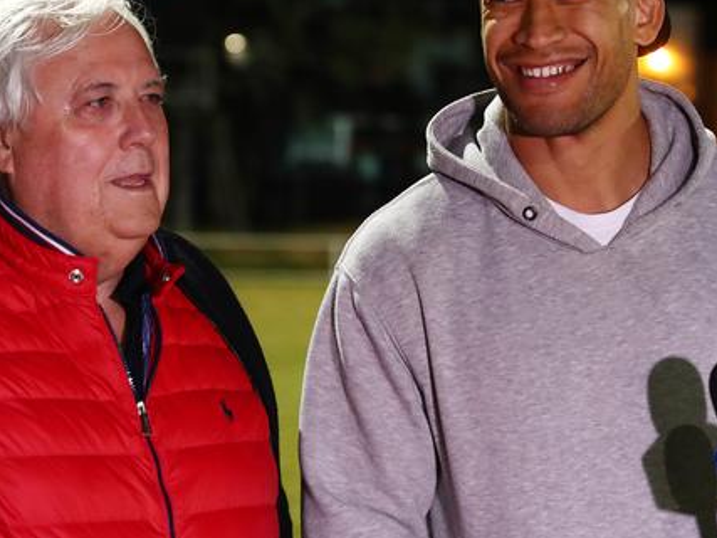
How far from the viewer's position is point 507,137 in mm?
2385

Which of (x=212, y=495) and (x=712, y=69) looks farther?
(x=712, y=69)

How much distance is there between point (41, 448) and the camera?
218cm

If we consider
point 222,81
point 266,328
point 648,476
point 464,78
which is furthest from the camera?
point 464,78

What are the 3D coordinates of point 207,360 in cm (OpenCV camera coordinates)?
(-25, 15, 244)

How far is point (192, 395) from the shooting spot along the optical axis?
7.76 ft

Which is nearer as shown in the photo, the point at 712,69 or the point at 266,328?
the point at 266,328

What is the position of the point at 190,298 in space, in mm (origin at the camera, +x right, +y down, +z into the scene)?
(-287, 50, 2550)

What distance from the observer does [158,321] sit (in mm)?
2419

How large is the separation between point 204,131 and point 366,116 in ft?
25.0

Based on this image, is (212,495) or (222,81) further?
(222,81)

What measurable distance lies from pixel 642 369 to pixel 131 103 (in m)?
0.90

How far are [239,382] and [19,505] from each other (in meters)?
0.46

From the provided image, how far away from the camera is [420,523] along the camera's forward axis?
7.36 ft

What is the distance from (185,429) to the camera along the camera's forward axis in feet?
7.56

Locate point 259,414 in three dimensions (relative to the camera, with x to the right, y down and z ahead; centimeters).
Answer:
(-16, 24, 248)

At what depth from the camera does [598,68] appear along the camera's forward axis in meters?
2.28

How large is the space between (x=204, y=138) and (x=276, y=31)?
3.34 meters

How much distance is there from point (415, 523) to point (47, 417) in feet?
1.86

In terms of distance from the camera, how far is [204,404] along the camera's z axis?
7.77 ft

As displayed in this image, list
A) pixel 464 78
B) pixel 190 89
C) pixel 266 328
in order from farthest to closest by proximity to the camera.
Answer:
pixel 464 78, pixel 190 89, pixel 266 328

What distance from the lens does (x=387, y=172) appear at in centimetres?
3567

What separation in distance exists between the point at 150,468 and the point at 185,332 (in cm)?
29
